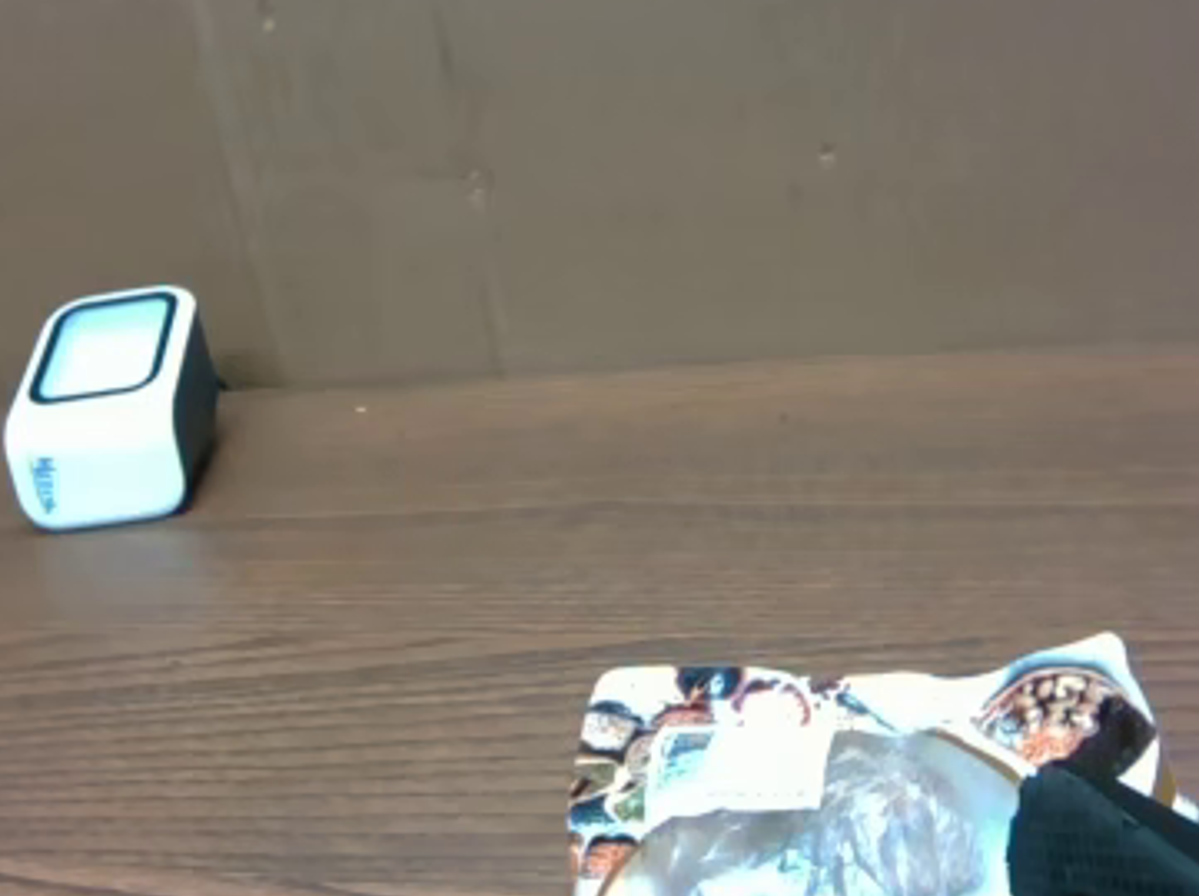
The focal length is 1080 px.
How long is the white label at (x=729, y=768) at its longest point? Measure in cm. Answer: approx. 5 cm
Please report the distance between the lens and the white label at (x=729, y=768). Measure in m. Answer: approx. 0.28 m
